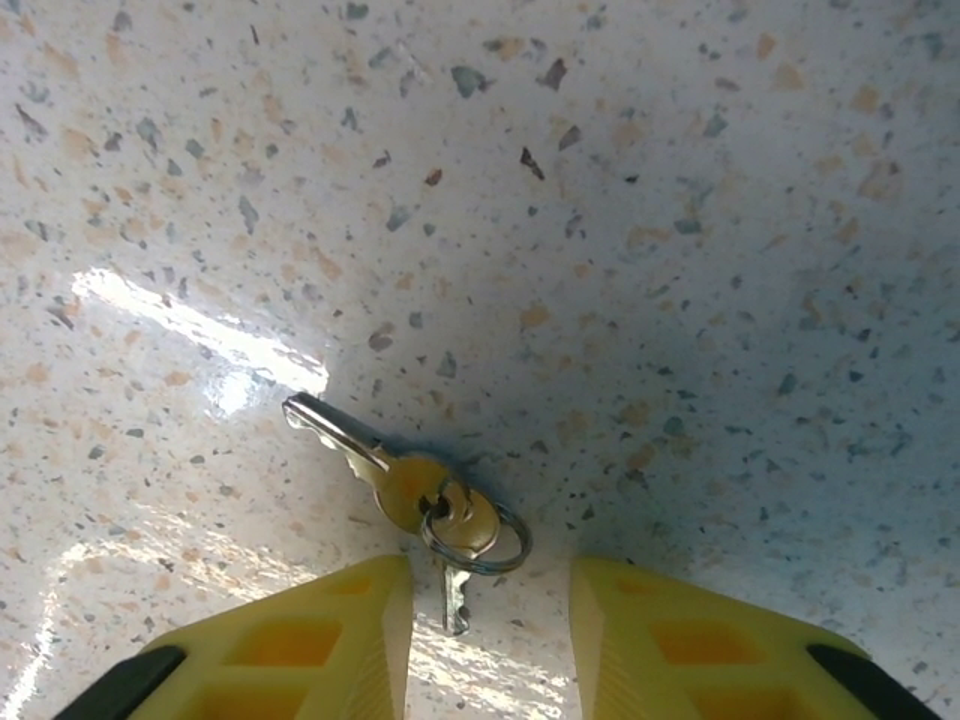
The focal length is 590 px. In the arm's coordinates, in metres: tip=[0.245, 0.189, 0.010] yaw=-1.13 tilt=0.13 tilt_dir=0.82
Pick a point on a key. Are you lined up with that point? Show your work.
Key: at (392, 476)
Where the gripper would land: (491, 580)
Offset right in the image ≈ -0.014 m
Offset up in the image ≈ 0.019 m
Image right, in the arm's axes = (cos(yaw), sin(yaw)) = (cos(-1.13), sin(-1.13)) = (0.427, -0.904)
Image up, in the arm's axes = (-sin(yaw), cos(yaw)) = (0.904, 0.427)
Move = offset right × image right + offset up × image up = -0.014 × (0.427, -0.904) + 0.019 × (0.904, 0.427) = (0.011, 0.021) m
Target = tip + move = (0.245, 0.189) + (0.011, 0.021) = (0.256, 0.210) m
Distance to move = √(0.011² + 0.021²) = 0.024 m
Lined up (within 0.02 m)? 0.024 ≥ 0.02, so no
